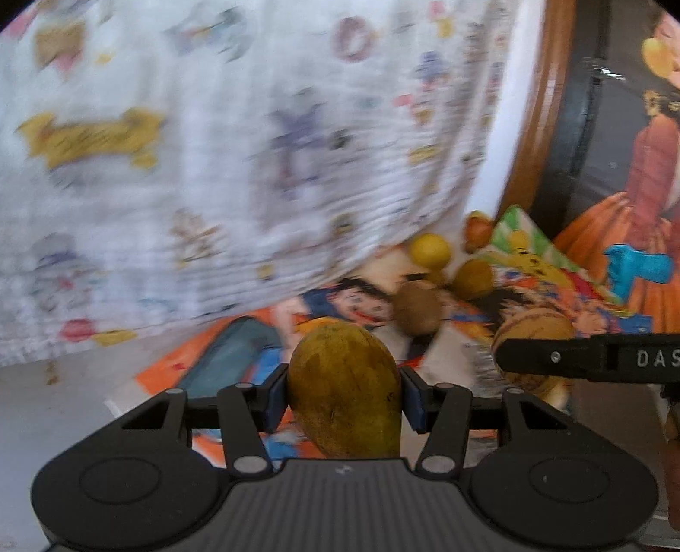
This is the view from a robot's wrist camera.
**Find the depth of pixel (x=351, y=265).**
12.8 inches

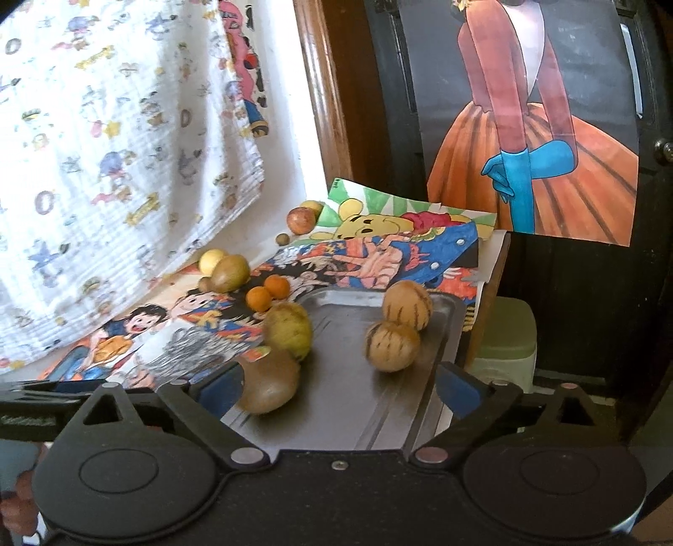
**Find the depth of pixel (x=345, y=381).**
10.7 inches

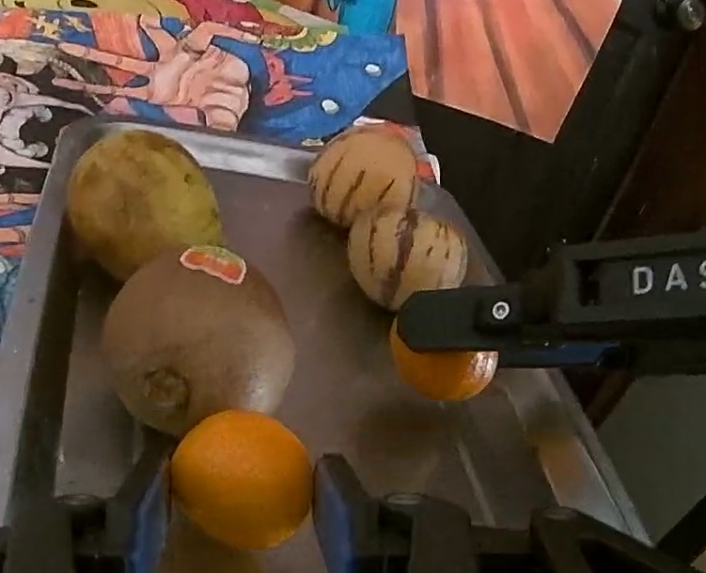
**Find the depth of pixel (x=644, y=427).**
34.1 inches

